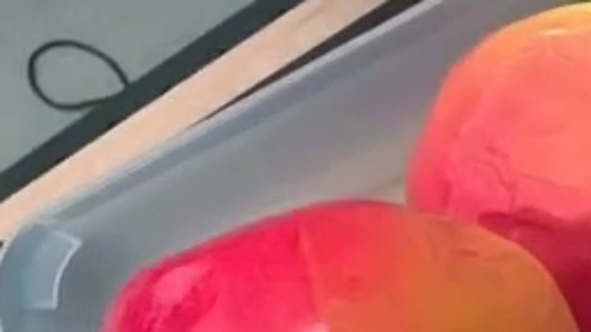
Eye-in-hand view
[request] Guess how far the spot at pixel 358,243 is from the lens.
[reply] Around 7.4cm.
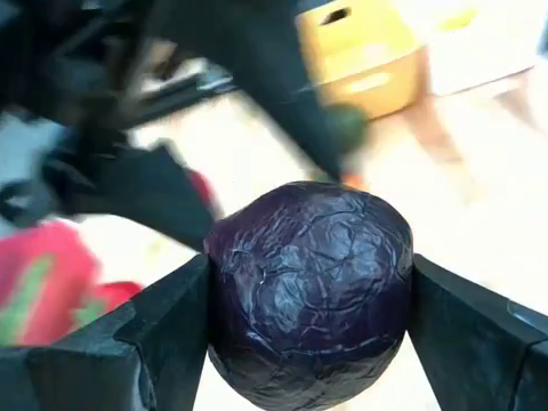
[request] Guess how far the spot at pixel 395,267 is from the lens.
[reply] Around 8.9cm.
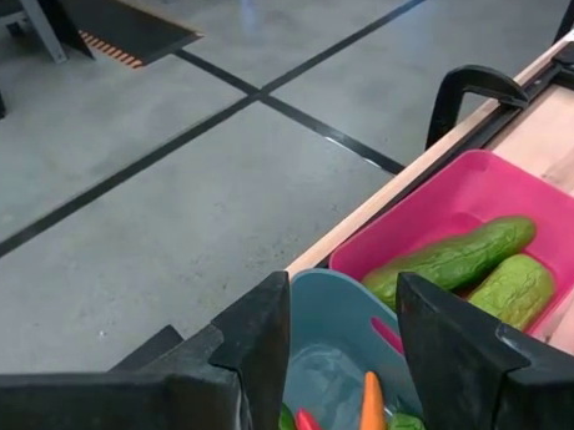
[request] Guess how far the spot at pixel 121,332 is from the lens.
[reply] Around 120.8cm.
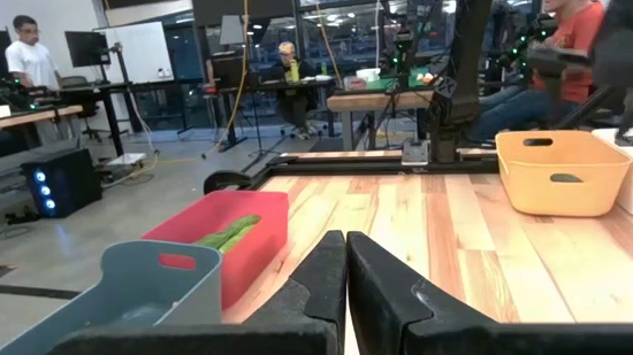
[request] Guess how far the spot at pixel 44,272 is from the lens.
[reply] Around 210.2cm.
